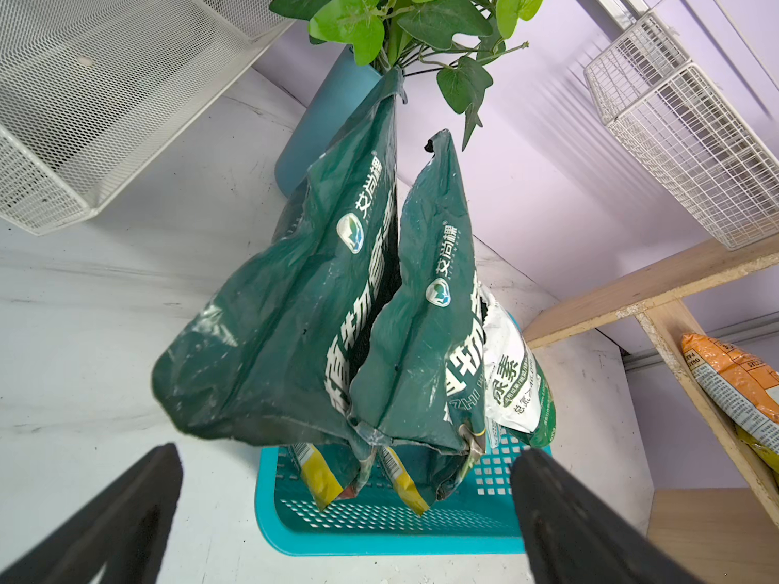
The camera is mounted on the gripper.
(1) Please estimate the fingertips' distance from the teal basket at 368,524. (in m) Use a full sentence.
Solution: The teal basket at 368,524 is located 0.238 m from the end effector's fingertips.
